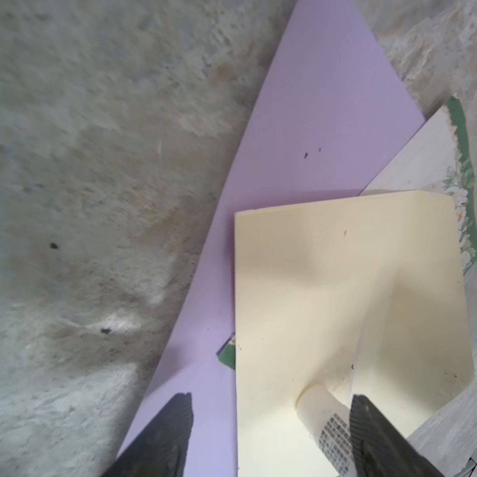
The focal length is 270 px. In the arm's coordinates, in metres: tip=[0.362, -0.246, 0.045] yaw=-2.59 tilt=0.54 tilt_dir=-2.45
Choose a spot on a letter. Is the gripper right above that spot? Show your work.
Letter: pixel (423, 165)
Where the gripper would land: (232, 350)
Offset right in the picture ≈ 0.117 m
Offset up in the picture ≈ 0.069 m
Picture right, in the arm's axes = (cos(yaw), sin(yaw)) = (cos(-2.59), sin(-2.59)) = (-0.852, -0.524)
Picture up, in the arm's axes = (-sin(yaw), cos(yaw)) = (0.524, -0.852)
Move = offset right * picture right + offset up * picture up = 0.117 * (-0.852, -0.524) + 0.069 * (0.524, -0.852) = (-0.064, -0.120) m
Target = tip + move = (0.362, -0.246) + (-0.064, -0.120) = (0.298, -0.366) m
Distance to move = sqrt((-0.064)^2 + (-0.120)^2) = 0.136 m
Lined up (within 0.02 m)? 0.136 >= 0.02, so no
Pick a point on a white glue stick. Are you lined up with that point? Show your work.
White glue stick: pixel (320, 408)
Where the gripper would land: (232, 350)
Offset right in the picture ≈ 0.043 m
Offset up in the picture ≈ -0.048 m
Picture right, in the arm's axes = (cos(yaw), sin(yaw)) = (cos(-2.59), sin(-2.59)) = (-0.852, -0.524)
Picture up, in the arm's axes = (-sin(yaw), cos(yaw)) = (0.524, -0.852)
Move = offset right * picture right + offset up * picture up = 0.043 * (-0.852, -0.524) + (-0.048) * (0.524, -0.852) = (-0.062, 0.018) m
Target = tip + move = (0.362, -0.246) + (-0.062, 0.018) = (0.300, -0.228) m
Distance to move = sqrt((-0.062)^2 + 0.018^2) = 0.065 m
Lined up (within 0.02 m)? 0.065 >= 0.02, so no
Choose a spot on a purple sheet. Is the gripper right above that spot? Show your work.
Purple sheet: pixel (317, 124)
Where the gripper would land: (232, 350)
Offset right in the picture ≈ 0.040 m
Offset up in the picture ≈ 0.087 m
Picture right, in the arm's axes = (cos(yaw), sin(yaw)) = (cos(-2.59), sin(-2.59)) = (-0.852, -0.524)
Picture up, in the arm's axes = (-sin(yaw), cos(yaw)) = (0.524, -0.852)
Move = offset right * picture right + offset up * picture up = 0.040 * (-0.852, -0.524) + 0.087 * (0.524, -0.852) = (0.012, -0.095) m
Target = tip + move = (0.362, -0.246) + (0.012, -0.095) = (0.374, -0.341) m
Distance to move = sqrt(0.012^2 + (-0.095)^2) = 0.096 m
Lined up (within 0.02 m)? 0.096 >= 0.02, so no
